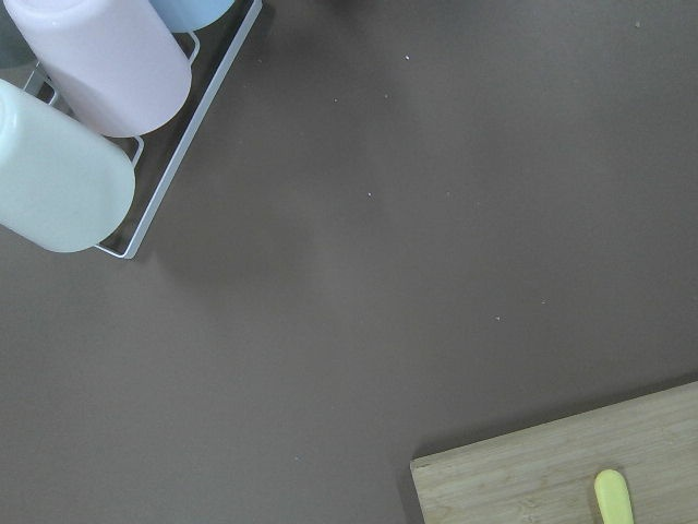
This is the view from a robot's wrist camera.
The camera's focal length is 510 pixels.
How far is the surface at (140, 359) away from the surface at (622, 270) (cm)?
about 36.9 centimeters

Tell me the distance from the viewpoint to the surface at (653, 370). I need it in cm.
about 37.6 centimeters

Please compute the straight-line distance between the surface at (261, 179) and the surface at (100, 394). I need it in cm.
about 20.2 centimeters

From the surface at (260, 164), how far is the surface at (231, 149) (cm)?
about 2.5 centimeters

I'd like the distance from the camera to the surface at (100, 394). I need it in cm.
about 38.1 centimeters

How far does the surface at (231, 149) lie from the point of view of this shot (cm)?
about 39.2 centimeters

